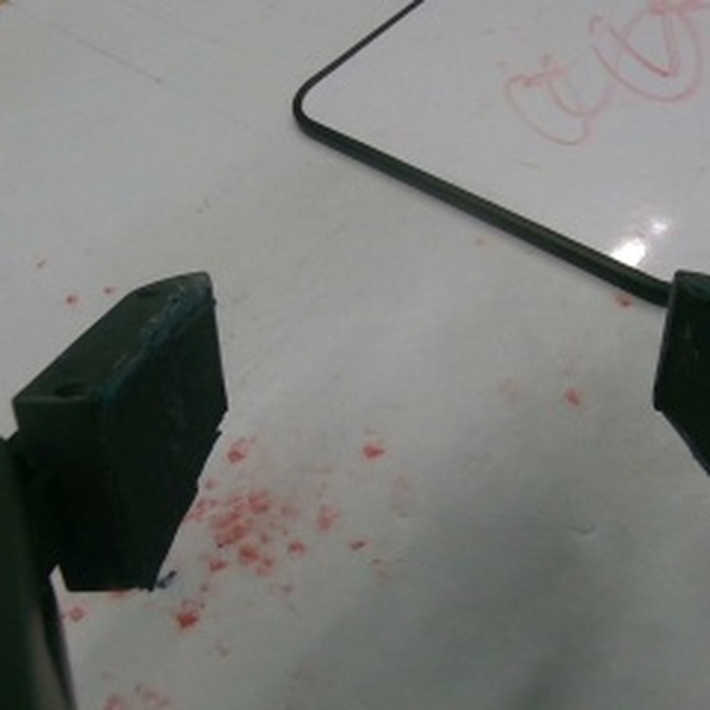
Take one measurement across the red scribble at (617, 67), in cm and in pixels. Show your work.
Physical size ≈ 6.4 cm
Opposite edges: (515, 111), (700, 32)
Size in the image = sqrt((700 - 515)^2 + (111 - 32)^2) = 201 px
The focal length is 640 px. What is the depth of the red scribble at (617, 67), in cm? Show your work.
Depth = focal length * physical size / size in the image = 640 * 6.4 / 201 = 20.4 cm
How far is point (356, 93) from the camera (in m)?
0.217
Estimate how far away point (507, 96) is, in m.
0.198
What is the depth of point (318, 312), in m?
0.168
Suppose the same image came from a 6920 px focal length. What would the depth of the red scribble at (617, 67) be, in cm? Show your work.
Depth = focal length * physical size / size in the image = 6920 * 6.4 / 201 = 220.3 cm
